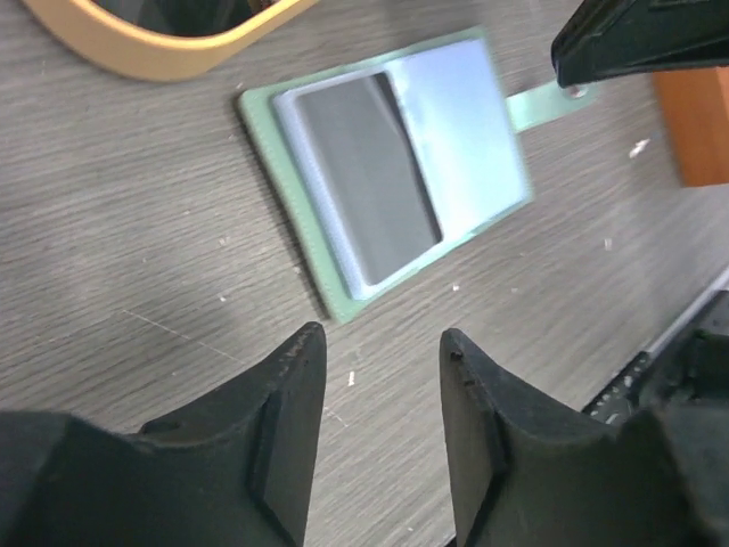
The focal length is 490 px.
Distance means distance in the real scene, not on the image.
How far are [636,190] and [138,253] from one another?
362mm

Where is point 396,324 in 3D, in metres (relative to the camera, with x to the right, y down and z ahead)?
(0.017, 0.025, 0.246)

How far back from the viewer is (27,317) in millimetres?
162

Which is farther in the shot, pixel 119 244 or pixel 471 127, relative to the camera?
pixel 471 127

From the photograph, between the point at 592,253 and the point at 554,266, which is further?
the point at 592,253

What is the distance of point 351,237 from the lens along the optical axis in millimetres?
213

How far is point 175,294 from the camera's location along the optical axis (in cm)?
18.7

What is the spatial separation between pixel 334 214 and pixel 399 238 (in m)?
0.036

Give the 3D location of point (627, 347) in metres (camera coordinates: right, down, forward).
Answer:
(0.204, 0.057, 0.371)

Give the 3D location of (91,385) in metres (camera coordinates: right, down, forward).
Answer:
(-0.093, 0.038, 0.172)

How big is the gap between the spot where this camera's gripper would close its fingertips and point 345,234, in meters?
0.073

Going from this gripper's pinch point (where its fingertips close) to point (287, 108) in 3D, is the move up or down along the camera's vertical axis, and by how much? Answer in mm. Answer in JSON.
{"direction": "up", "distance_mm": 85}

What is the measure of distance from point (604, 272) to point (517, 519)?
1.096 ft

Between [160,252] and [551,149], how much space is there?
0.818ft

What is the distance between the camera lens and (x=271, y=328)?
209mm

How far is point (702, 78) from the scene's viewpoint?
0.363 metres

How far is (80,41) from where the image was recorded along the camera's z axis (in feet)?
0.503

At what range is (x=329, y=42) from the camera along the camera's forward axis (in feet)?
0.735

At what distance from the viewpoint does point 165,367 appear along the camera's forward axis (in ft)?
0.608

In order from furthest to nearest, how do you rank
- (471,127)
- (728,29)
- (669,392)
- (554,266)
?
1. (669,392)
2. (554,266)
3. (471,127)
4. (728,29)

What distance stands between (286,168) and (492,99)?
0.134 metres

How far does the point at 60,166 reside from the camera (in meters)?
0.167

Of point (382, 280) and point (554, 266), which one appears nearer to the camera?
point (382, 280)

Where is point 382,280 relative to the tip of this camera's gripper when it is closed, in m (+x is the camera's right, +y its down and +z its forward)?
(0.003, -0.015, 0.073)

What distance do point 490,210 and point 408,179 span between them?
0.205 feet

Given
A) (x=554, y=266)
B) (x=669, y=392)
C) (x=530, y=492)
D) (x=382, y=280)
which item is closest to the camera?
(x=530, y=492)

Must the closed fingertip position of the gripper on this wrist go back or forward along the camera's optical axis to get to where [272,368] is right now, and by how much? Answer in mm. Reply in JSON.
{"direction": "back", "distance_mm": 42}
